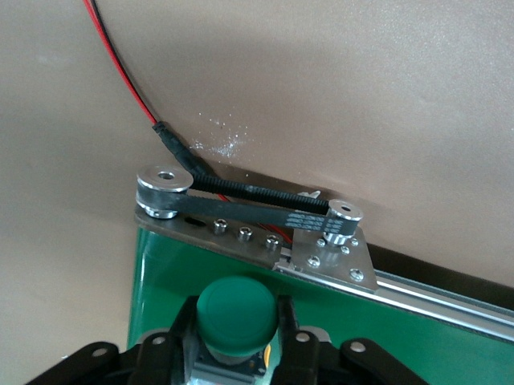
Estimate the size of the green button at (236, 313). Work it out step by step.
Actual size ≈ 3.6 cm
Edges: (236, 276), (236, 356)
Size in the image = 356 − 276 = 80 px
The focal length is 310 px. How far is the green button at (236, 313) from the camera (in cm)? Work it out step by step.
Depth = focal length × actual size / size in the image = 310 × 3.6 / 80 = 13.9 cm
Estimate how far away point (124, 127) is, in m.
0.213
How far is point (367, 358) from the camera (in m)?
0.102
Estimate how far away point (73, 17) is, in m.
0.186
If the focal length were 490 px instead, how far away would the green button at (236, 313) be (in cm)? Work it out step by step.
Depth = focal length × actual size / size in the image = 490 × 3.6 / 80 = 22.1 cm
